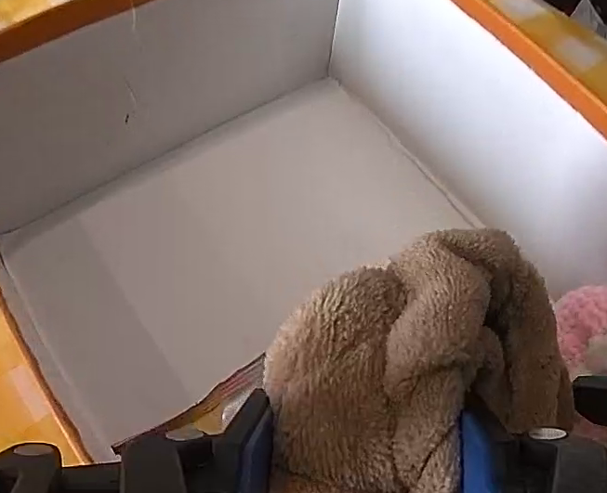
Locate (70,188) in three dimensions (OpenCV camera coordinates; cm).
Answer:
(-11.2, -2.7, 31.9)

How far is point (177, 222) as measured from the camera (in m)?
0.33

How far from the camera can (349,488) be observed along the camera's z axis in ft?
0.40

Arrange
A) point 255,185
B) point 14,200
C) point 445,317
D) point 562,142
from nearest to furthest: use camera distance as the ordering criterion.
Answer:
point 445,317, point 562,142, point 14,200, point 255,185

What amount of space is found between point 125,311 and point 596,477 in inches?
9.69

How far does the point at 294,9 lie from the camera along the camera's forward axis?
0.32 m

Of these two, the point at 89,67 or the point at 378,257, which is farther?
the point at 378,257

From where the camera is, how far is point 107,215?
1.066ft

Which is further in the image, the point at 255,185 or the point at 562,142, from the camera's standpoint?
the point at 255,185

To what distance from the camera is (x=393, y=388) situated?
0.12 meters

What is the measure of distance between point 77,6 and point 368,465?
203mm

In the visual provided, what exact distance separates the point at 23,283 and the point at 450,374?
0.793ft

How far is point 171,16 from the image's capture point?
274mm

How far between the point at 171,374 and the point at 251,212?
0.290 feet

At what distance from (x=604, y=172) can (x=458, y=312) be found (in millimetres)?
153

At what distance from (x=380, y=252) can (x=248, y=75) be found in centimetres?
10.9

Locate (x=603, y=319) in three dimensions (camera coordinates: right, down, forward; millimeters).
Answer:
(97, 24, 210)

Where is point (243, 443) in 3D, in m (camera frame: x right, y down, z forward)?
(-0.010, 0.032, 0.109)

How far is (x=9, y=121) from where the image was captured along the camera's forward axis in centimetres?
26.0

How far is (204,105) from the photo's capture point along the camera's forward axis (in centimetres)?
33.3

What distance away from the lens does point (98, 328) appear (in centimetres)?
29.7

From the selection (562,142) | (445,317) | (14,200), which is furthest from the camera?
(14,200)
